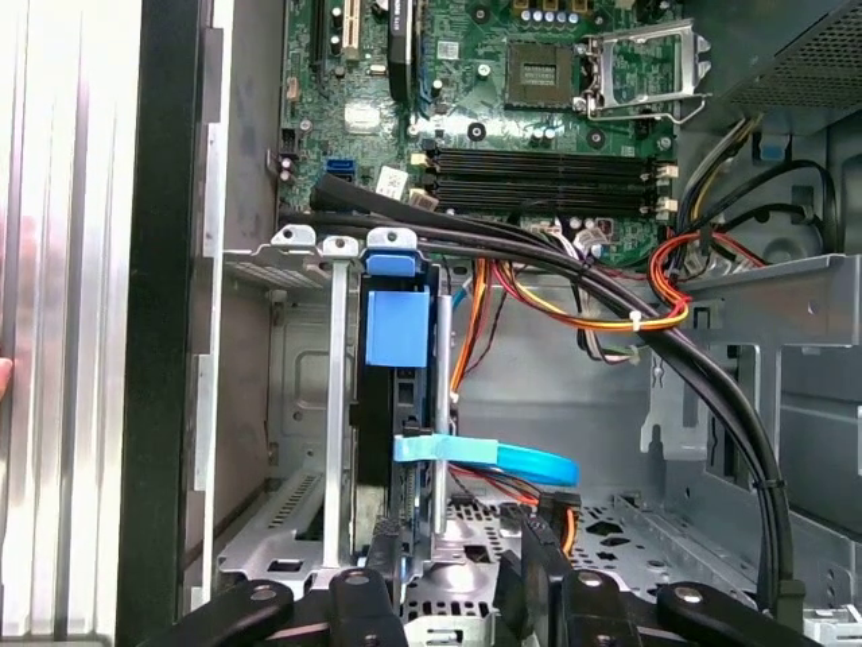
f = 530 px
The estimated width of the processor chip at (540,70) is 4 cm.
